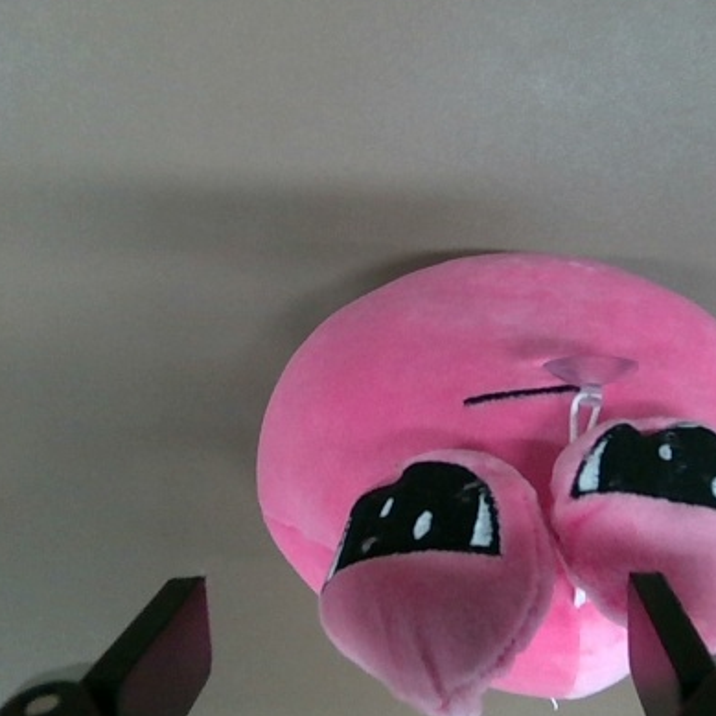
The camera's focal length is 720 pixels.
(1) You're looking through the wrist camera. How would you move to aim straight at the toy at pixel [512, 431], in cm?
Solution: right: 2.4 cm / up: 2.6 cm
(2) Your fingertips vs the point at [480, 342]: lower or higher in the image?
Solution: lower
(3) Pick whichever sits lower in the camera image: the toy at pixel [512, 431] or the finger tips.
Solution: the finger tips
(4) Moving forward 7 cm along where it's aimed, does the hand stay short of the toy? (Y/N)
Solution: N
